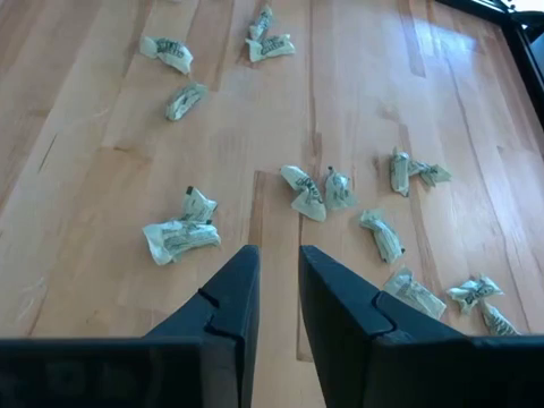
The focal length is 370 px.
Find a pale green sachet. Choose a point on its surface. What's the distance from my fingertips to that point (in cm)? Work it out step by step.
Where the fingertips would meet: pixel (287, 265), depth ≈ 10.9 cm
Pale green sachet: pixel (391, 248), depth ≈ 32.0 cm
Ahead = object depth - fingertip depth = 32.0 - 10.9 = 21.1 cm
Right of the fingertips ≈ 11.1 cm
Down from the fingertips ≈ 2.2 cm
Straight-line distance = sqrt(ahead^2 + right^2 + down^2) = sqrt(21.1^2 + 11.1^2 + 2.2^2) = 23.9 cm
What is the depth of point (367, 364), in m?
0.064
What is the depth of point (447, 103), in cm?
46.8
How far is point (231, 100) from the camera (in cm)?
36.4
